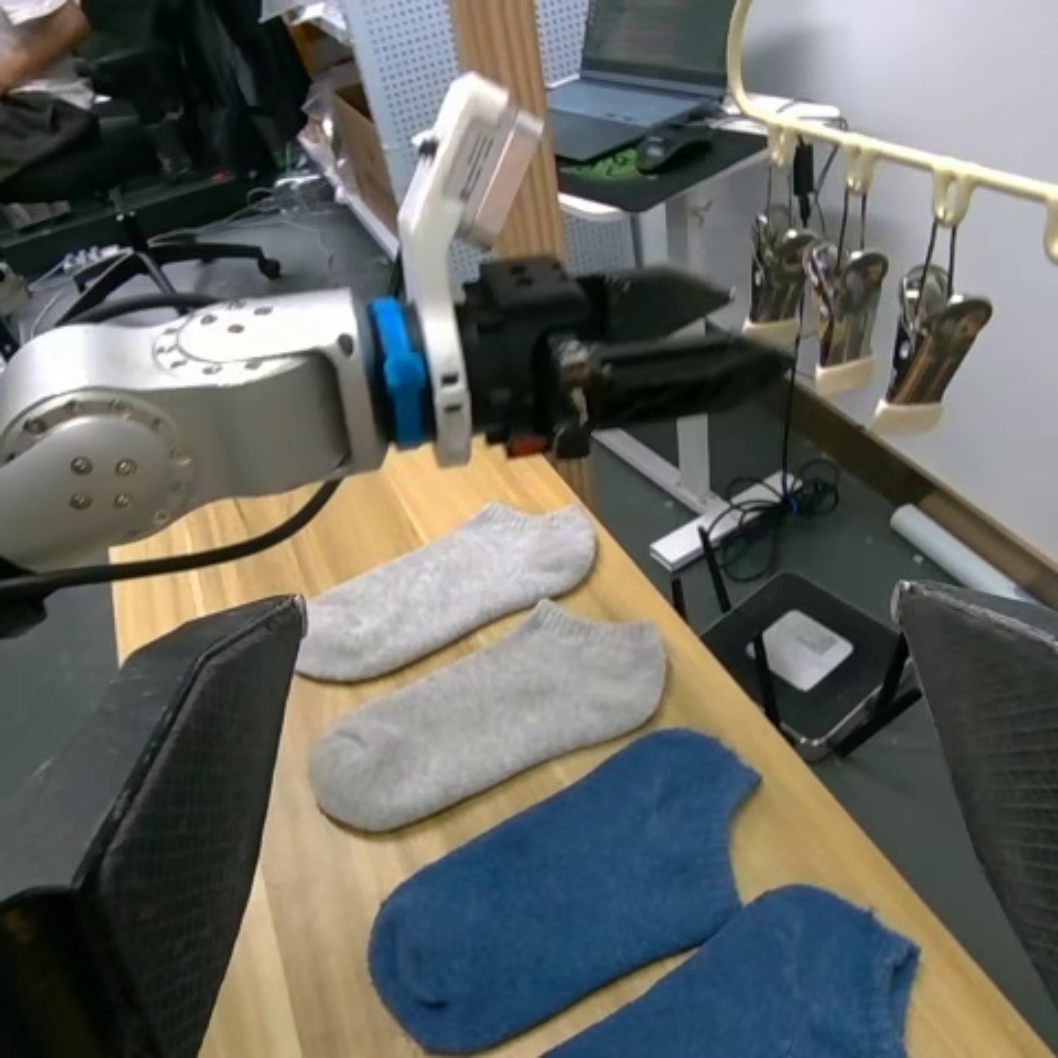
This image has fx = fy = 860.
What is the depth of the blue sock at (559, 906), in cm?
34.7
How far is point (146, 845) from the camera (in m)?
0.064
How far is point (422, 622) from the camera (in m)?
0.474
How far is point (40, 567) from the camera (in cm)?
25.2
